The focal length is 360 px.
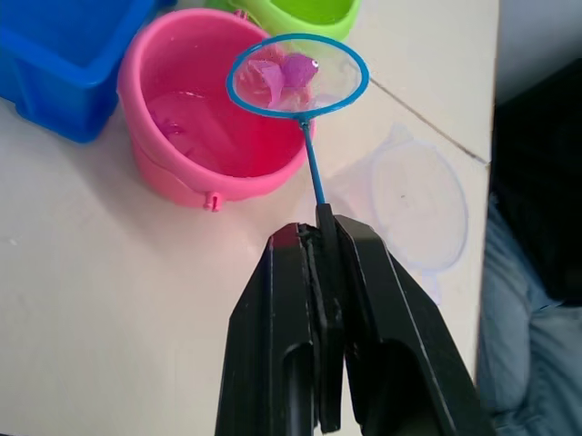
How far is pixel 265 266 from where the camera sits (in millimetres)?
70

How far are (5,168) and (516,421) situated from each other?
86.7cm

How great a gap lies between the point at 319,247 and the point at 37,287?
0.716 ft

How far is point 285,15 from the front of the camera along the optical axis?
240 mm

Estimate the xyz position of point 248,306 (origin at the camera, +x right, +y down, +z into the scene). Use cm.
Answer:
(-0.8, 1.7, 6.5)

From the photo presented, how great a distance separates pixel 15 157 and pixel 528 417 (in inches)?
34.28

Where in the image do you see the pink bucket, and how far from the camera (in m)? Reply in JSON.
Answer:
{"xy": [206, 127], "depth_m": 0.274}

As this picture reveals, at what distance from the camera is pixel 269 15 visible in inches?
9.42

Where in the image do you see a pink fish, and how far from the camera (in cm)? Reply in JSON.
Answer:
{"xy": [293, 69], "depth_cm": 19.4}

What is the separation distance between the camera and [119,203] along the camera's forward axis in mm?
252

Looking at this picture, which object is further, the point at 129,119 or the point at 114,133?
the point at 114,133

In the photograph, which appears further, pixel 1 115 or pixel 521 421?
pixel 521 421

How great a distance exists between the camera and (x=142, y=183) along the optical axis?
26.2cm

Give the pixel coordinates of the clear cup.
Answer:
[417, 205]

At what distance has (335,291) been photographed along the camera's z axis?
0.226 ft

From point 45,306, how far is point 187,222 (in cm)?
10.4

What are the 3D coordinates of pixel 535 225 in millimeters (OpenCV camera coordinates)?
(586, 26, 844)

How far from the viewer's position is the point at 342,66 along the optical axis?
197 mm

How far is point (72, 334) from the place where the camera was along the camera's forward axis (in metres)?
0.22

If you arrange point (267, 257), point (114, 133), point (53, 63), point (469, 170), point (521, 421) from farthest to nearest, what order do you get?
point (521, 421) > point (469, 170) > point (114, 133) > point (53, 63) > point (267, 257)
